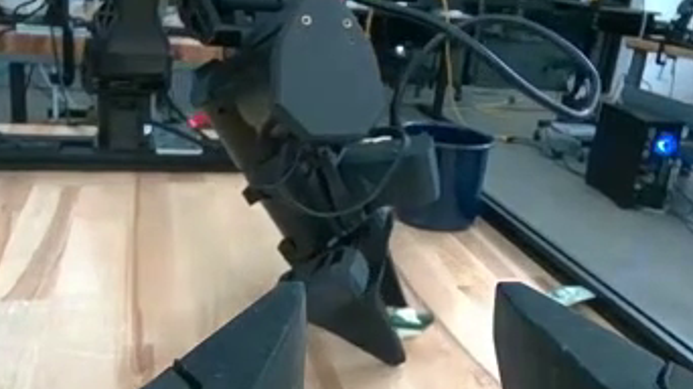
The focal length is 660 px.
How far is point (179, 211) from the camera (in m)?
0.628
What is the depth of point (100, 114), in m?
0.709
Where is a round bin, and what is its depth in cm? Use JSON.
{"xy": [463, 146], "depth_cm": 63.0}
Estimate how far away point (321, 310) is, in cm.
38.7
